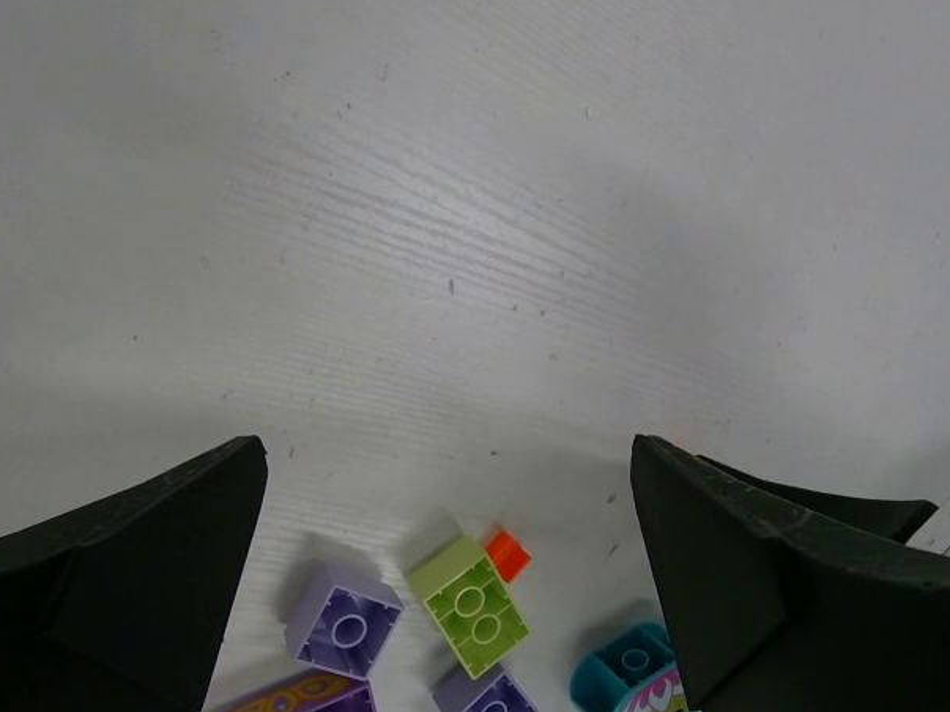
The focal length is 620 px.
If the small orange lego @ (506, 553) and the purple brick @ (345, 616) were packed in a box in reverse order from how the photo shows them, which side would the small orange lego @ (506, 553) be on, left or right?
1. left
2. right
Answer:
1.
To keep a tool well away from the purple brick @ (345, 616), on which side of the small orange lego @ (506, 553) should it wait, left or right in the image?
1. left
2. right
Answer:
2.
